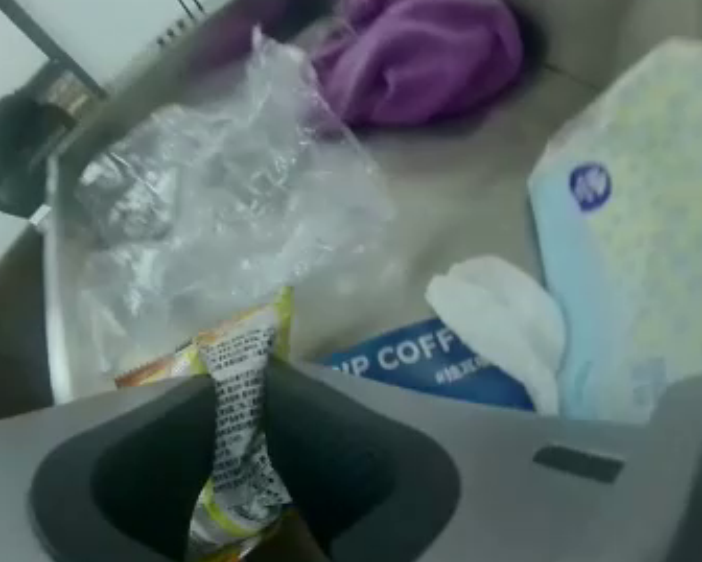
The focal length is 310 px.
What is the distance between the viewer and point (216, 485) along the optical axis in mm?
99

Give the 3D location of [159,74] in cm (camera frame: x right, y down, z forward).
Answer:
(-16.9, -19.6, 21.7)

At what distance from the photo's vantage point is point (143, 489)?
0.205 feet

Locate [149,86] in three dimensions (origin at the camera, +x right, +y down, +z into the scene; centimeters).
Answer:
(-17.9, -18.3, 21.6)

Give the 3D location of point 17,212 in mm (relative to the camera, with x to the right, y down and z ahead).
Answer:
(-1017, -176, 603)

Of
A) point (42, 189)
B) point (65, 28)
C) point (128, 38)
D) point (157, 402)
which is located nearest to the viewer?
point (157, 402)

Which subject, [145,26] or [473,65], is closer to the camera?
[473,65]

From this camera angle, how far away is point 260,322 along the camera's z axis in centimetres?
10.9

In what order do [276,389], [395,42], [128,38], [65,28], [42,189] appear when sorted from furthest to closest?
[128,38] → [65,28] → [42,189] → [395,42] → [276,389]

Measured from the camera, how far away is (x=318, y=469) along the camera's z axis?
0.286ft

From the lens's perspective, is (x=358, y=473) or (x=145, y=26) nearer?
(x=358, y=473)

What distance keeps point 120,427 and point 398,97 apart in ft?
0.721

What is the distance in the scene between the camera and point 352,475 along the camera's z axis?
0.260ft

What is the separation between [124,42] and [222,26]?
7.093 ft

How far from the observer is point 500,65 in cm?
19.2

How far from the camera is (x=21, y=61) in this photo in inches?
35.11

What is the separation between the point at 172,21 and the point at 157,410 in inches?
100.39

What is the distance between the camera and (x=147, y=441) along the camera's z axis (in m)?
0.064

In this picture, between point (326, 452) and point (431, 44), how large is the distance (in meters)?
0.222

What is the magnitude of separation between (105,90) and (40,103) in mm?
1210

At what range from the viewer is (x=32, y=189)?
25.33 inches

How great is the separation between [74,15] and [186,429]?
2.439 meters

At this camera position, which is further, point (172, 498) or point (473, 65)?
point (473, 65)
